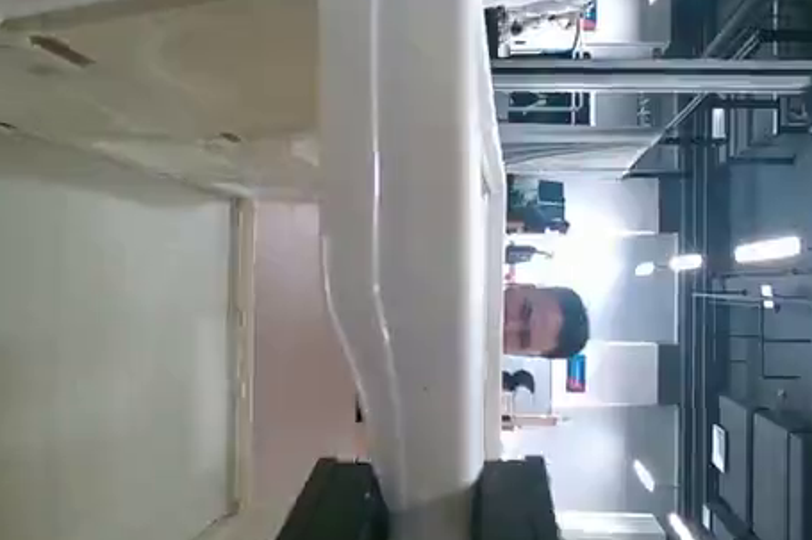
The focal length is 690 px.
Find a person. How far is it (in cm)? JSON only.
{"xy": [545, 319], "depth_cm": 159.0}
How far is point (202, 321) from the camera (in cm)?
47.8
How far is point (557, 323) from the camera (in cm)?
158.8
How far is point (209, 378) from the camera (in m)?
0.49
